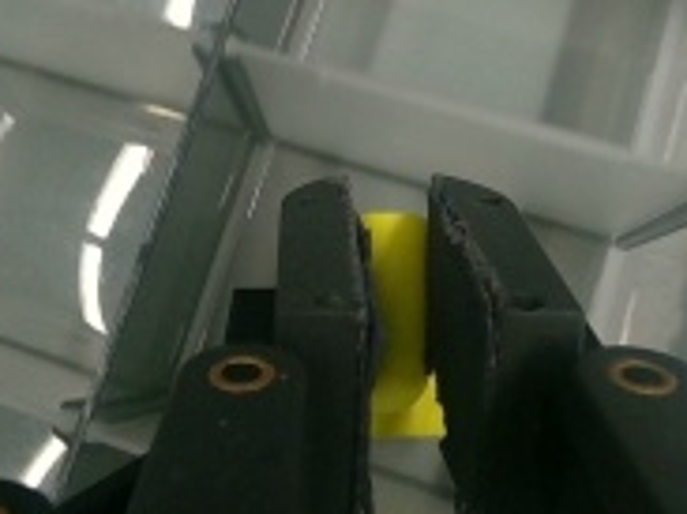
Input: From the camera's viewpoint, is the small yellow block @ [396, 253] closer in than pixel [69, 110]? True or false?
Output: True
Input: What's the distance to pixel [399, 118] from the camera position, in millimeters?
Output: 104
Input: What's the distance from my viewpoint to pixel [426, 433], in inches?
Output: 4
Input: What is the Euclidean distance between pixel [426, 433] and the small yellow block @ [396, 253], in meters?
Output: 0.02
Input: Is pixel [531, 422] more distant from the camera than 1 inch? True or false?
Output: True
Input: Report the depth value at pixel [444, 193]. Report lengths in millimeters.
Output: 97
